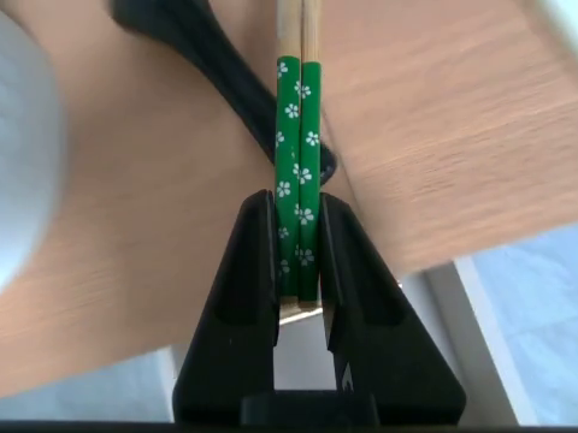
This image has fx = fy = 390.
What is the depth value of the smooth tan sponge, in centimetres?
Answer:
Not visible
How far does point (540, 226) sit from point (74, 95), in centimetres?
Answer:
22.8
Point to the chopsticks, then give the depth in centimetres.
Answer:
(299, 143), 14.7 centimetres
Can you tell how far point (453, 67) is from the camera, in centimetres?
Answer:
18.9
